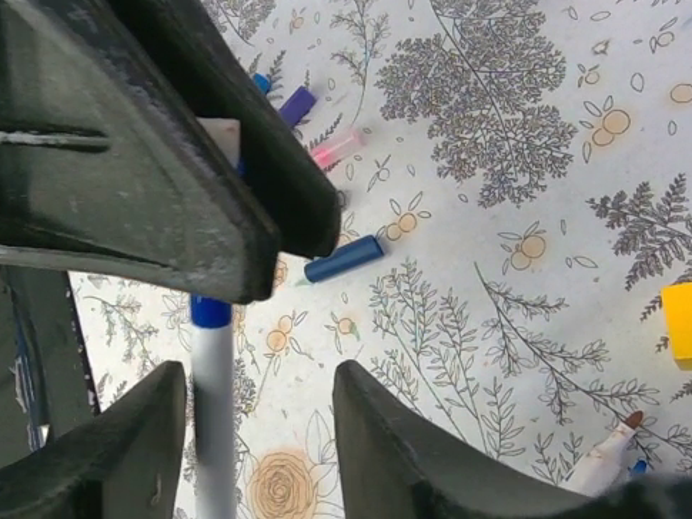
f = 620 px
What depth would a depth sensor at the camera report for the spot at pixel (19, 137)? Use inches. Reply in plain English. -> Roughly 4.1 inches.
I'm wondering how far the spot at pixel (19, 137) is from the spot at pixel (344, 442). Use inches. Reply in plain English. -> Approximately 3.5 inches.
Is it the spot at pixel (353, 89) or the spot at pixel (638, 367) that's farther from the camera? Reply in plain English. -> The spot at pixel (353, 89), by depth.
